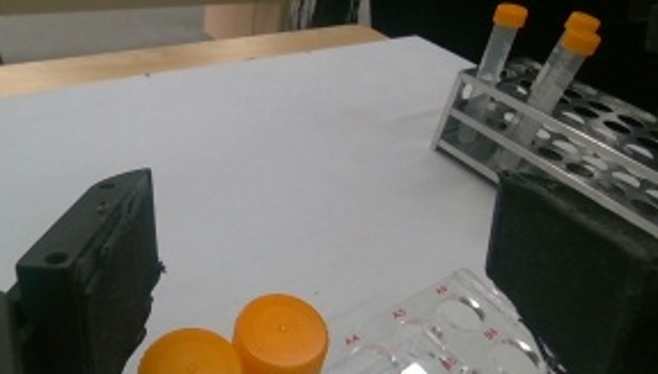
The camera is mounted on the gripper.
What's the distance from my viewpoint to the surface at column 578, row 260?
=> 84 mm
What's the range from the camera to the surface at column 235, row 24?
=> 2123 mm
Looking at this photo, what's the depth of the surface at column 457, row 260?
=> 333 mm
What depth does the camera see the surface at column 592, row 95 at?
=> 418 mm
